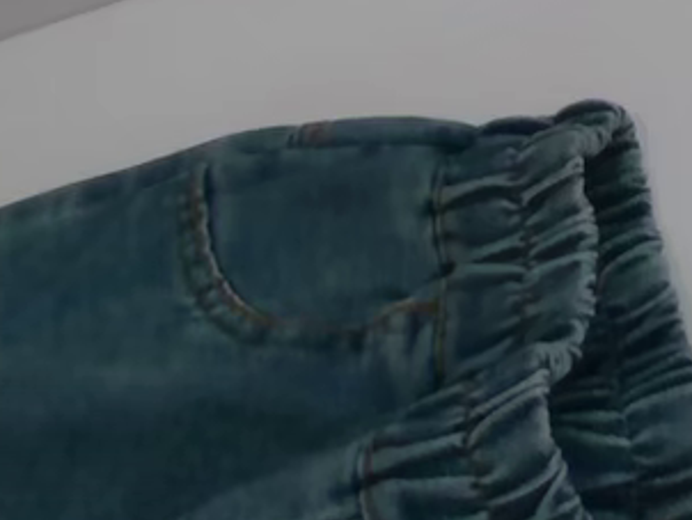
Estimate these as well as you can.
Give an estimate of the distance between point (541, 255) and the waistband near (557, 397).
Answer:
3.8cm
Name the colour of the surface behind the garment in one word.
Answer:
Grey
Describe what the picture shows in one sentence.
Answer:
A dark blue denim garment with a gathered elastic waistband and a curved, stitched pocket lies on a plain pale surface.
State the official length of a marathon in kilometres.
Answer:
A marathon is officially 42.195 kilometres long.
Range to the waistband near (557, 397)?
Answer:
30.8cm
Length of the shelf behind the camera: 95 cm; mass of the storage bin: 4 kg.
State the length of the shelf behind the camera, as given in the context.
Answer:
The shelf behind the camera is 95 cm long.
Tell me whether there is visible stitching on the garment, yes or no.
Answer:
Yes, there is visible stitching on the garment.
